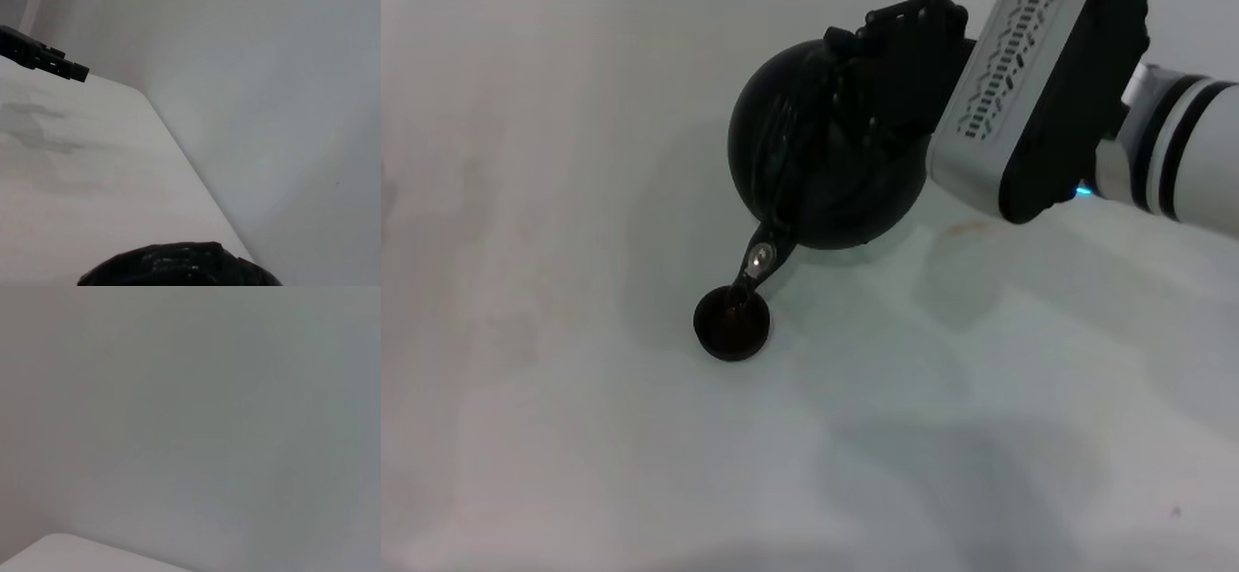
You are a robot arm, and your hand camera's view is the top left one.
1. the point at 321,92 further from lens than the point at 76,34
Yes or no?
no
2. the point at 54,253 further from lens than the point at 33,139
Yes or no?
no
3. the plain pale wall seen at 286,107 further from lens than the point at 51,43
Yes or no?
no
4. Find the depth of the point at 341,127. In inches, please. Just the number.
17.0
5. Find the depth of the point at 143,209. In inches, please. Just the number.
17.4
